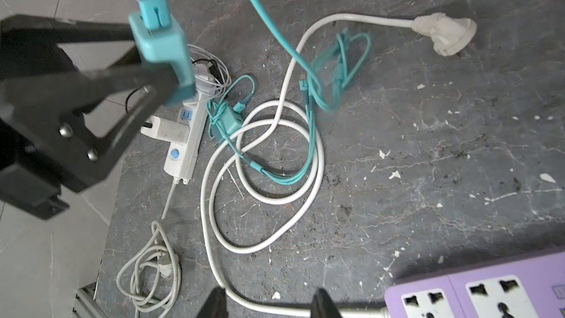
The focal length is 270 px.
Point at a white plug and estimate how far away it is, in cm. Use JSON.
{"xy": [447, 33], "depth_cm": 24.2}
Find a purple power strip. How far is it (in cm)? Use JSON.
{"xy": [525, 308], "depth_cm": 18.7}
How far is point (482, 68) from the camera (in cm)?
25.2
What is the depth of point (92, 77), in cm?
14.0
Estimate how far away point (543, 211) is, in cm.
21.1
